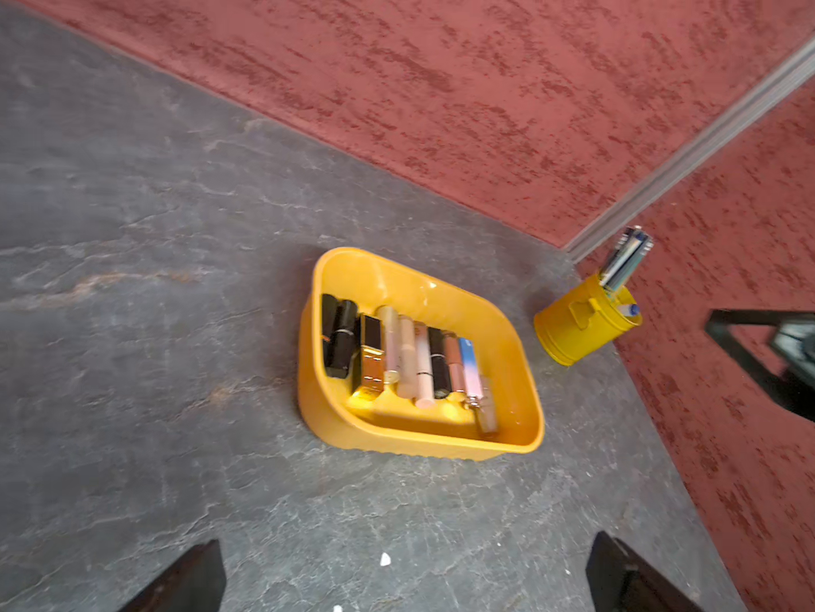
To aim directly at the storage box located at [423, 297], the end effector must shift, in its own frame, down.
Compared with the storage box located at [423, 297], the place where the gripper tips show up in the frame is lower.
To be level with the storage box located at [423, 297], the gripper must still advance 0.315 meters.
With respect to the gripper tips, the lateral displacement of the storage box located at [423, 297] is 0.019 meters right.
